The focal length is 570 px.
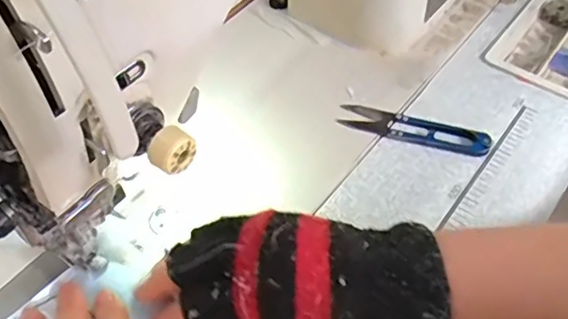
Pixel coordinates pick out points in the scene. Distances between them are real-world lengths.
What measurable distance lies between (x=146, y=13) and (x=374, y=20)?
251 mm

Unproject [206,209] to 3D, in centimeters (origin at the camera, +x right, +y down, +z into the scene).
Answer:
(-5.0, 3.3, 37.2)

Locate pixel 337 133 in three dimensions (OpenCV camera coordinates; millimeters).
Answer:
(38, -19, 412)

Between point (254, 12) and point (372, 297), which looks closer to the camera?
point (372, 297)

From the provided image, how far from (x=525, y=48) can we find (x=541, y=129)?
0.099 metres

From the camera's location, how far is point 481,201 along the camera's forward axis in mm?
375

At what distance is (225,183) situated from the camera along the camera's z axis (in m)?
0.383

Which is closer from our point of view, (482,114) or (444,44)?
(482,114)

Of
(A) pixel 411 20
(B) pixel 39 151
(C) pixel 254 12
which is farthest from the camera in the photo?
(C) pixel 254 12

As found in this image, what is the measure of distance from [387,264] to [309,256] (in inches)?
1.57

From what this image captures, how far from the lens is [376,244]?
0.300m

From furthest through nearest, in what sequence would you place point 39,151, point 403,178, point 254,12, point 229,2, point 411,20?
point 254,12 → point 411,20 → point 403,178 → point 229,2 → point 39,151

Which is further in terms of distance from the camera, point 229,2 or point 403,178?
point 403,178

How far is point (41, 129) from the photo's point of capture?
21.8cm

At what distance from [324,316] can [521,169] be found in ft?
0.660

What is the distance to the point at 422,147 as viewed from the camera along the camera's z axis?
40.1cm

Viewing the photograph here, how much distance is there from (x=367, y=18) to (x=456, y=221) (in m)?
0.174

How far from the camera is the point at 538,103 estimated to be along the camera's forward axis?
0.425 meters

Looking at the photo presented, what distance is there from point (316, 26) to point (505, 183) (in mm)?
198

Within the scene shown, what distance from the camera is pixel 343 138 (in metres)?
0.409

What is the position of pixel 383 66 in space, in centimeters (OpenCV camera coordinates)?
(7.8, -7.3, 45.1)

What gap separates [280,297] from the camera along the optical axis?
268 millimetres

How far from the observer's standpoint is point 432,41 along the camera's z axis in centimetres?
47.3
